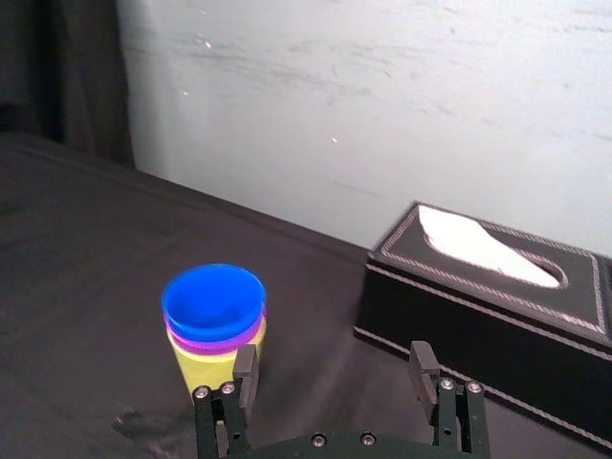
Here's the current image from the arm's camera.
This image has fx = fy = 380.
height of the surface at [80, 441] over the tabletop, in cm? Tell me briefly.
Its height is 0.0 centimetres.

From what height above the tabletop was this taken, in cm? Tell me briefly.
The camera is at 27.1 centimetres.

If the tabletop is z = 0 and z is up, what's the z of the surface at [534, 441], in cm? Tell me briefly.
Its height is 0.0 centimetres.

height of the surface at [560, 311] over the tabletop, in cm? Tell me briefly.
It's 9.6 centimetres up.

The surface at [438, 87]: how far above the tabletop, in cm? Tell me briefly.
Its height is 16.5 centimetres.

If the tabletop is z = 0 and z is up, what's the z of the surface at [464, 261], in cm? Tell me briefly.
It's 9.5 centimetres up.

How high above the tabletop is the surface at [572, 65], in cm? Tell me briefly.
It's 21.9 centimetres up.

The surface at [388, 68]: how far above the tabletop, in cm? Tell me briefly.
Its height is 18.2 centimetres.

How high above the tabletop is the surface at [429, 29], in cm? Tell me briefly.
Its height is 24.3 centimetres.

